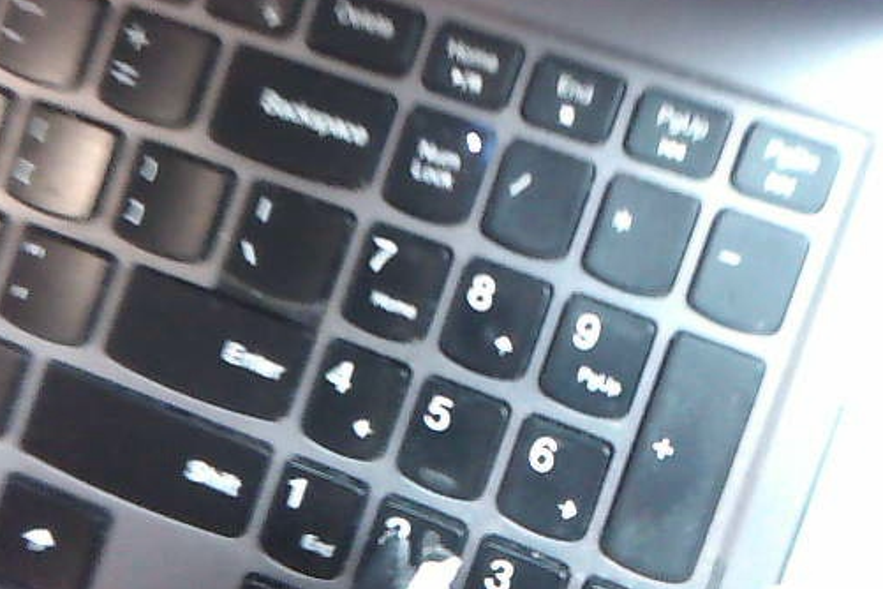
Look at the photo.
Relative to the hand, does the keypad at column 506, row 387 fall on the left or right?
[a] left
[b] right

[b] right

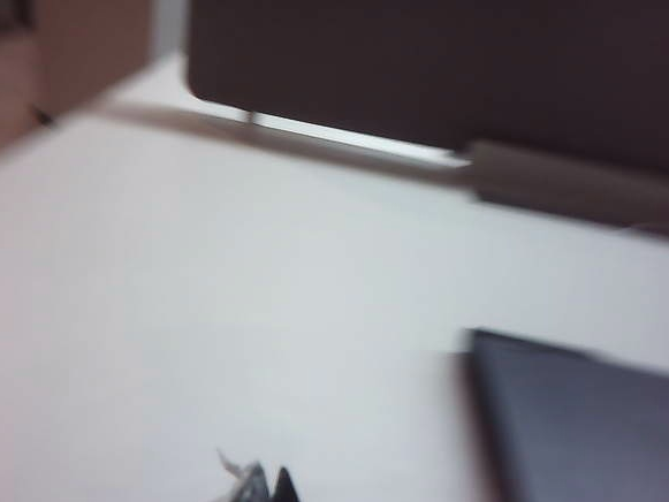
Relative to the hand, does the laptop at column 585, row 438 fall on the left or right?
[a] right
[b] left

[a] right

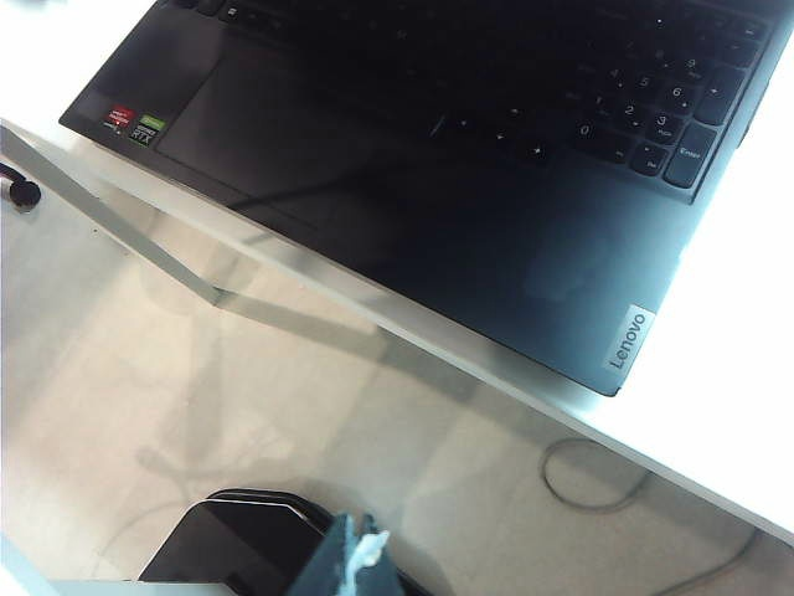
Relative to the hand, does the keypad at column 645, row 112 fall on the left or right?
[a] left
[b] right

[b] right

